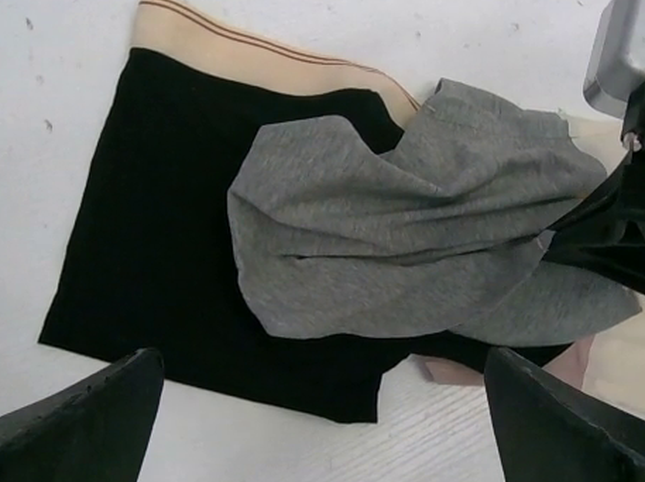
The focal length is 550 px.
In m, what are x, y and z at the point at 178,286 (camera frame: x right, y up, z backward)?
(-0.081, -0.026, -0.314)

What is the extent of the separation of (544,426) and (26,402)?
283 millimetres

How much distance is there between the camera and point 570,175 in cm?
31.8

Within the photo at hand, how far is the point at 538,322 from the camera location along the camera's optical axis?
317 millimetres

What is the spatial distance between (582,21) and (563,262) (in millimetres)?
205

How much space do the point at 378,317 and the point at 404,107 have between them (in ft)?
0.452

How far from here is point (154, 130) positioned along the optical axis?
1.064 feet

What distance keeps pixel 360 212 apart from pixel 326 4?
159 mm

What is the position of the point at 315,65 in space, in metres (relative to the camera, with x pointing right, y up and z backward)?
(-0.004, 0.110, -0.352)

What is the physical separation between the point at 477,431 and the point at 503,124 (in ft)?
0.640

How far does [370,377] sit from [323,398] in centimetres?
3.0

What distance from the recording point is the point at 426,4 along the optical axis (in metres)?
0.377

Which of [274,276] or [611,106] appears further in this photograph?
[274,276]

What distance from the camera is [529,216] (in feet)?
1.034

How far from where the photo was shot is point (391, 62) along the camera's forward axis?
0.365 metres

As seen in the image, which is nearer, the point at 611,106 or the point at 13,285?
the point at 611,106

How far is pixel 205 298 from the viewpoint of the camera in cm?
31.5

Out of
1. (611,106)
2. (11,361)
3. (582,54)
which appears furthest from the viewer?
(582,54)

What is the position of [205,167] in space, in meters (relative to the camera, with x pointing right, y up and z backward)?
(-0.068, 0.043, -0.326)

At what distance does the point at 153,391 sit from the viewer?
0.141 m

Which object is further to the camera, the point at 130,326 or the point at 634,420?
the point at 130,326

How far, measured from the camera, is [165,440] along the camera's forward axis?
11.90 inches

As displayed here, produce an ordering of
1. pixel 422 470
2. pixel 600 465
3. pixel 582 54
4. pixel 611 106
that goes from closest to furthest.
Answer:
pixel 600 465 < pixel 611 106 < pixel 422 470 < pixel 582 54
